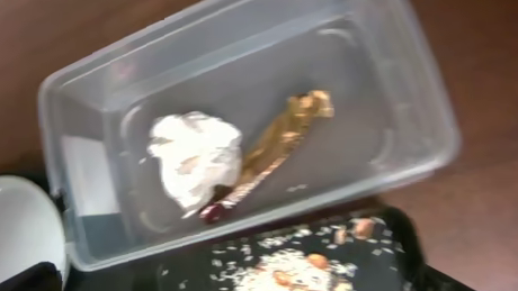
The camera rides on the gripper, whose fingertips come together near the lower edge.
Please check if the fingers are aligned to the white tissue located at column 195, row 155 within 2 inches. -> no
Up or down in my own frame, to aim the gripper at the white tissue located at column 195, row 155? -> You'd move down.
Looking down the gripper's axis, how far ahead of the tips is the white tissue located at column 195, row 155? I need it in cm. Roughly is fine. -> Looks like 24 centimeters.
